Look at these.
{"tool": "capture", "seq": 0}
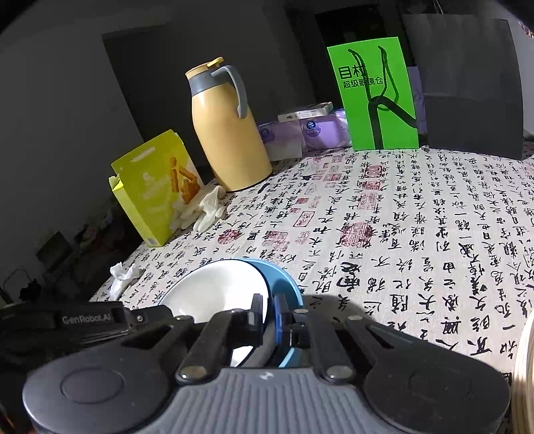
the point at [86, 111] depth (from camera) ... 179 centimetres
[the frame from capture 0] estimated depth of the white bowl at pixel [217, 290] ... 20 centimetres
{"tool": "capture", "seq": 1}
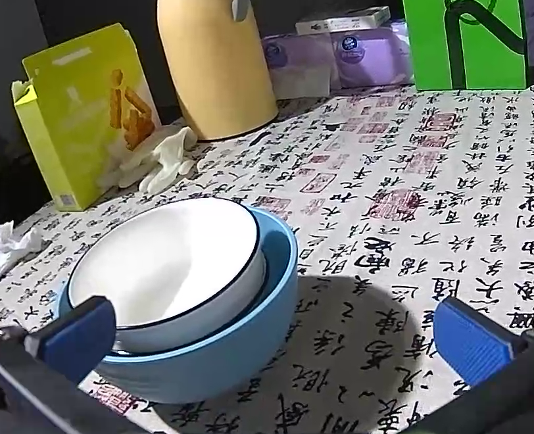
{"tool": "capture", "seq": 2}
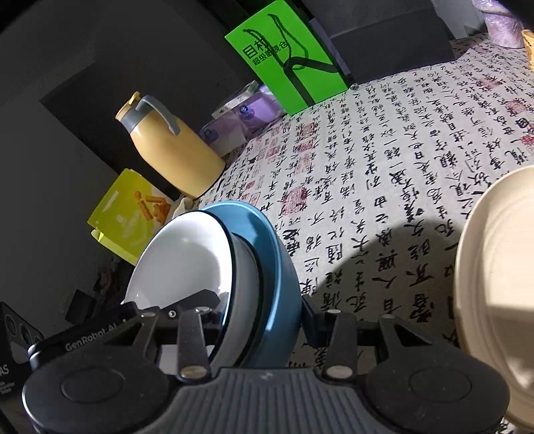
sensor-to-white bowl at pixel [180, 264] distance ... 18 centimetres
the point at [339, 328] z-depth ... 9 centimetres
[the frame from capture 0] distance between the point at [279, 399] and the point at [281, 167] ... 65 centimetres
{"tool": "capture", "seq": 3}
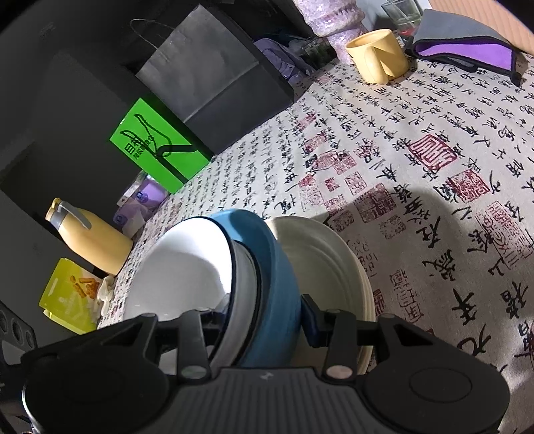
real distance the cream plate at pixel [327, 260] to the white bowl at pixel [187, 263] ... 10 centimetres
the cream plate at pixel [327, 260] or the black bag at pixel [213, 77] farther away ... The black bag
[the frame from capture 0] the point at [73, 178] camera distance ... 179 centimetres
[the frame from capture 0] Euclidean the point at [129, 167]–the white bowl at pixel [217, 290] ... 38 centimetres
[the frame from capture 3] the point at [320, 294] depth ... 17 centimetres
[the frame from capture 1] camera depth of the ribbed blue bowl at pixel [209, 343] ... 23 centimetres
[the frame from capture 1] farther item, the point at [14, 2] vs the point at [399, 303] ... The point at [14, 2]
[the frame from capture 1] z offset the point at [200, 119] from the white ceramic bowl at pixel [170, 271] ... 38 centimetres
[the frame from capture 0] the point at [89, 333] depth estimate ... 11 centimetres
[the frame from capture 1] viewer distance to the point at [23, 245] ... 52 centimetres
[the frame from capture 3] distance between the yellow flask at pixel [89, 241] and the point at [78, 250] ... 7 centimetres
